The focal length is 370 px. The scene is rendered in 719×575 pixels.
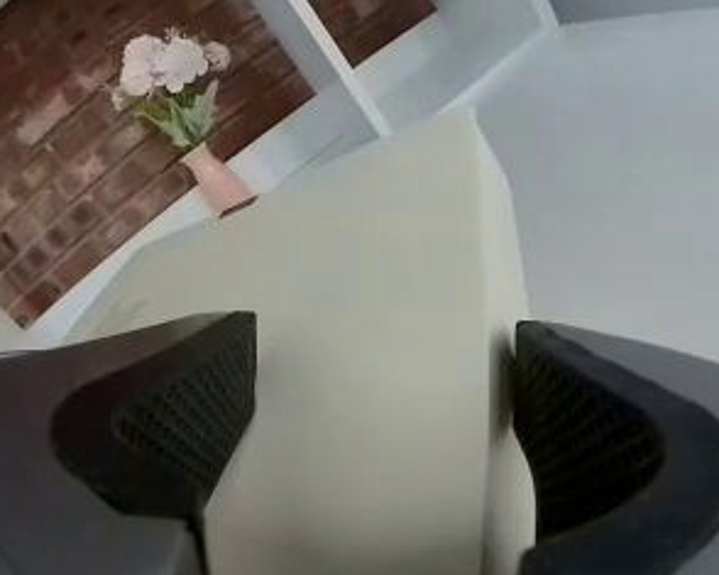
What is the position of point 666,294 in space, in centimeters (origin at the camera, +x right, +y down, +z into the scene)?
(14.9, 1.5, 15.7)

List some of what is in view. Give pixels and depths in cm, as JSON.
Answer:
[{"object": "board", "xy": [353, 336], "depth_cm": 10.6}]

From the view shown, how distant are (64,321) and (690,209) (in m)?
0.854

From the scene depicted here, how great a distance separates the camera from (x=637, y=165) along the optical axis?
0.200 metres

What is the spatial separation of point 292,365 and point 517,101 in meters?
0.347

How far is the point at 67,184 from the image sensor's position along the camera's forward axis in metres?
0.560

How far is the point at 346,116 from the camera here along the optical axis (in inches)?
17.28

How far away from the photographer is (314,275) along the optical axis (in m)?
0.121

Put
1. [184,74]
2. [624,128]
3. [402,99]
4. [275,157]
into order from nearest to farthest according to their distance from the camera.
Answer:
[624,128], [184,74], [402,99], [275,157]

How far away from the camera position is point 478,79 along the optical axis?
0.371 metres

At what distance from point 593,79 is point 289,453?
0.369 m

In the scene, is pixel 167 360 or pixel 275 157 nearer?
pixel 167 360

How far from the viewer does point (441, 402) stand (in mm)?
82

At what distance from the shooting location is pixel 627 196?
19.5cm

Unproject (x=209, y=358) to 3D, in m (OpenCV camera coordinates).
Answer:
(-0.033, 0.017, 0.083)

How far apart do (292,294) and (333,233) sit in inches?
0.95

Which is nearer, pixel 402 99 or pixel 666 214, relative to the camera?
pixel 666 214

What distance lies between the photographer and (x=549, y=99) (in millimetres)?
294
